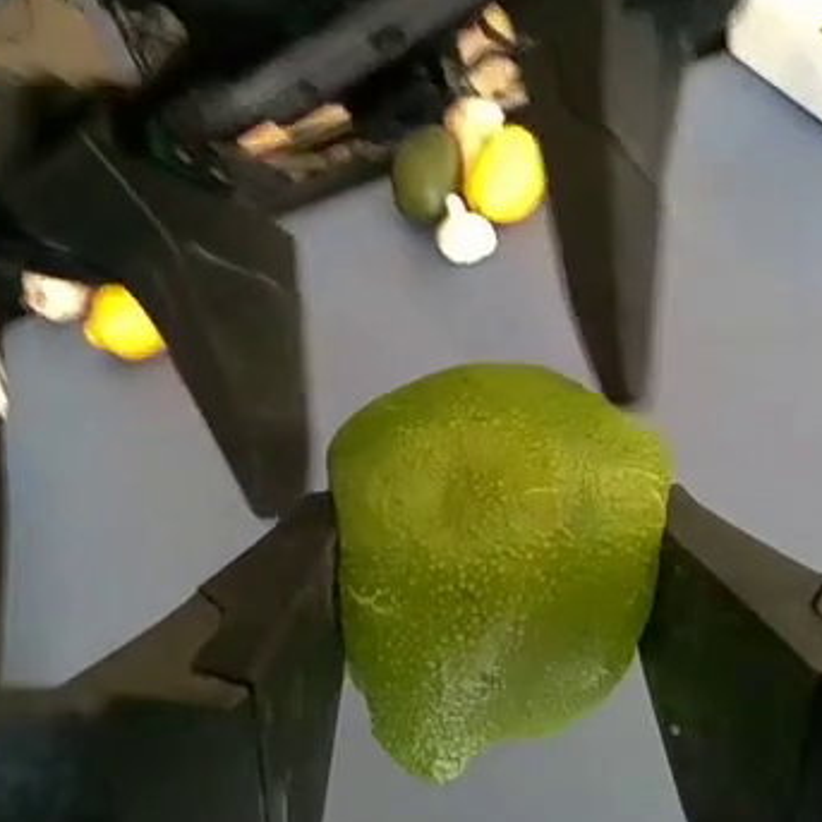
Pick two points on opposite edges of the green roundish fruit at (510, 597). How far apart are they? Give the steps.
True span ~ 4.9 cm
Opposite edges: (490, 365), (523, 740)
Span in the image = sqrt((523 - 490)**2 + (740 - 365)**2) = 376 px
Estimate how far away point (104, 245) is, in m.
0.159
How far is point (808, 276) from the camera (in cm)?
45.1
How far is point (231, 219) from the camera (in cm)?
15.7
